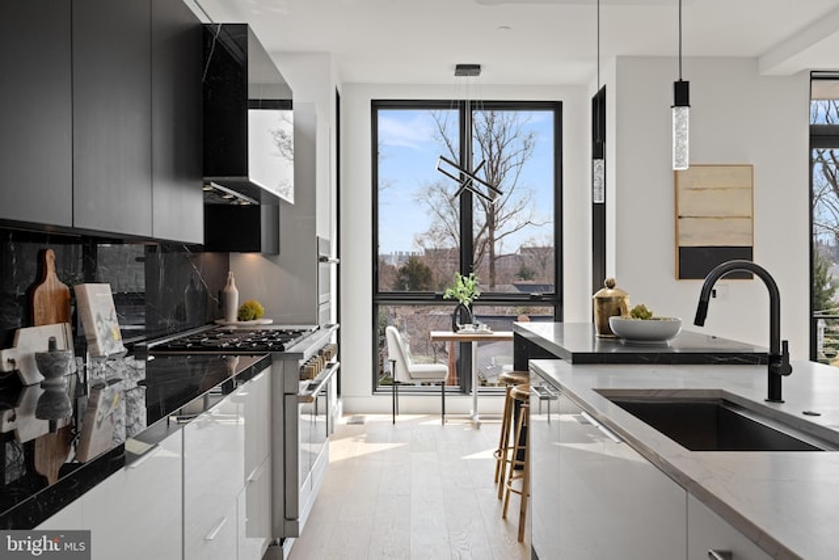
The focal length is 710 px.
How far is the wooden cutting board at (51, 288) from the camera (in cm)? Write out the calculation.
Endpoints: (47, 248), (50, 324)
True span ≈ 24.8 cm
Apparent span = √((50 - 47)² + (324 - 248)²) = 76 px
Depth = focal length · true span / apparent span = 710 · 24.8 / 76 = 231.7 cm
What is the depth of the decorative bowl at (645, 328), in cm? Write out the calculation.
Endpoints: (610, 329), (680, 329)
True span ≈ 28.9 cm
Apparent span = 680 - 610 = 70 px
Depth = focal length · true span / apparent span = 710 · 28.9 / 70 = 293.1 cm
